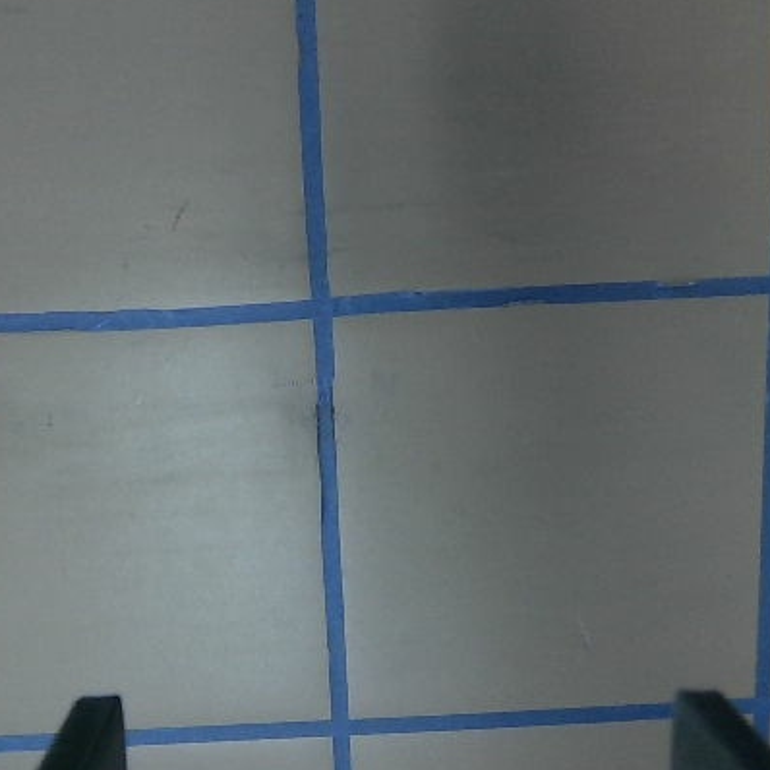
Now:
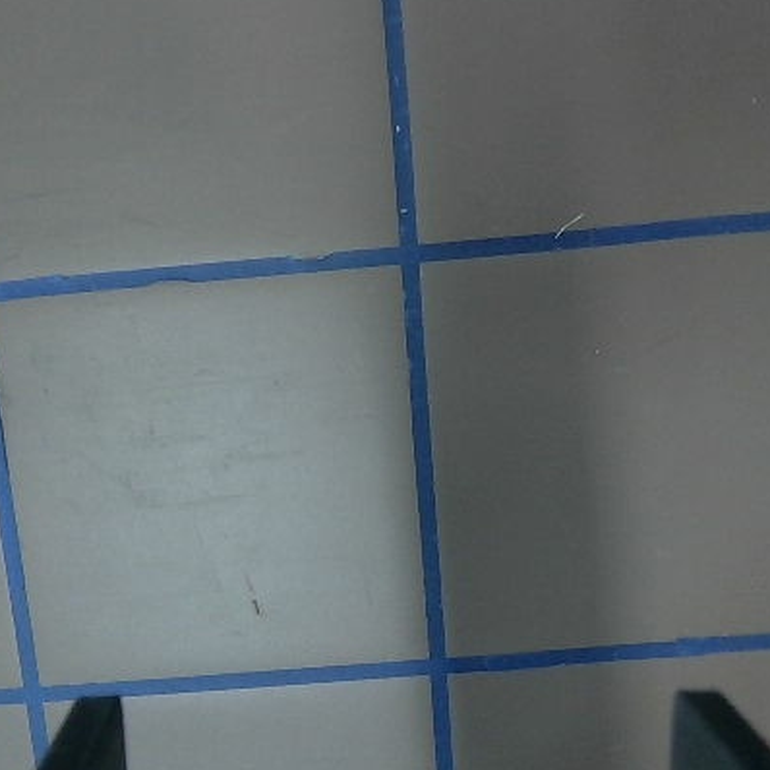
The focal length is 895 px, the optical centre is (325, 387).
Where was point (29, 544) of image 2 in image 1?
[352, 570]
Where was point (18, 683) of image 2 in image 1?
[325, 715]
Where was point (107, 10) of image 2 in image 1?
[491, 14]
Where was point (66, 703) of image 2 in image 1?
[373, 736]
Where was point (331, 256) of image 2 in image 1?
[699, 282]
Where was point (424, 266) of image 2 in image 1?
out of view
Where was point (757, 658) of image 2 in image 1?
out of view
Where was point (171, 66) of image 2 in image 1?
[553, 76]
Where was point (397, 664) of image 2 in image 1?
hidden
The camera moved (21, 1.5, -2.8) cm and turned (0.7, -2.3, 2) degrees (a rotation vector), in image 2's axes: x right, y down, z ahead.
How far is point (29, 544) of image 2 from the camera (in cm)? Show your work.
Same point in image 1: (352, 570)
Lens distortion: small
With the camera's turn undone = (352, 570) rotated by (-0.7, 2.3, -2) degrees = (395, 580)
Parallax in x = 395 - 29 = 366 px
Pixels from centre = 395 - 325 = 70 px
Depth = (focal length * move right - pixels from centre * move ahead) / parallax = (895 * 21 - 70 * (-2.8)) / 366 = (18795 - (-196)) / 366 = 18991 / 366 = 51.9 cm
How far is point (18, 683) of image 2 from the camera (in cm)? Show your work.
Same point in image 1: (325, 715)
Lens distortion: small
With the camera's turn undone = (325, 715) rotated by (-0.7, 2.3, -2) degrees = (373, 727)
Parallax in x = 373 - 18 = 355 px
Pixels from centre = 373 - 325 = 48 px
Depth = (focal length * move right - pixels from centre * move ahead) / parallax = (895 * 21 - 48 * (-2.8)) / 355 = (18795 - (-134.4)) / 355 = 18929.4 / 355 = 53.3 cm
